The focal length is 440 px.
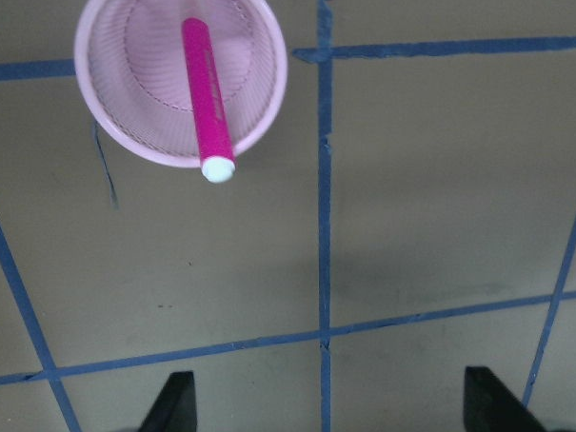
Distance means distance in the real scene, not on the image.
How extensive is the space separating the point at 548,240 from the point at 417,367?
0.585 feet

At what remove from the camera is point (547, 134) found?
34.7 centimetres

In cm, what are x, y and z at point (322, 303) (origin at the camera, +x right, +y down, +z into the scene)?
(3.0, 7.7, 38.9)

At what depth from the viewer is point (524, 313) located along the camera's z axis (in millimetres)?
438

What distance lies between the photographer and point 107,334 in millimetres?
368

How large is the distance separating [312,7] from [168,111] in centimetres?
11.2

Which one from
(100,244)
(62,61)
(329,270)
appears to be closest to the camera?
(62,61)

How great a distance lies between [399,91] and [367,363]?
265 mm

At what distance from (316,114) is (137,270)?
0.182 m

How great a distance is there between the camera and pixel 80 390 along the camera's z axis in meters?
0.390

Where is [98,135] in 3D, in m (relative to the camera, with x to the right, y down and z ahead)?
(-0.125, -0.053, 0.294)

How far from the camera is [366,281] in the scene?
386mm

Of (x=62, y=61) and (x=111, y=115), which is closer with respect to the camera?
(x=111, y=115)

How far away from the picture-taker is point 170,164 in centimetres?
21.2

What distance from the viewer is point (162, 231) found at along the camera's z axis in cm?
33.3

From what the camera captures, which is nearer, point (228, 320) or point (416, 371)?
point (228, 320)

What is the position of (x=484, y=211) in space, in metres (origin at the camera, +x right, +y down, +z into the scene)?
(0.168, -0.004, 0.372)

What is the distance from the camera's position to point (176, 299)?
363 millimetres

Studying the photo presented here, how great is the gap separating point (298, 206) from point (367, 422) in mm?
278

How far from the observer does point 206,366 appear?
0.401m

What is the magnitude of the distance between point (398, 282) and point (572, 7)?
24.7 centimetres

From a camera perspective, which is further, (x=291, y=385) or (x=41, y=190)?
(x=291, y=385)

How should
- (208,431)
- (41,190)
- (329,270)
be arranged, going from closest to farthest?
(41,190) → (329,270) → (208,431)
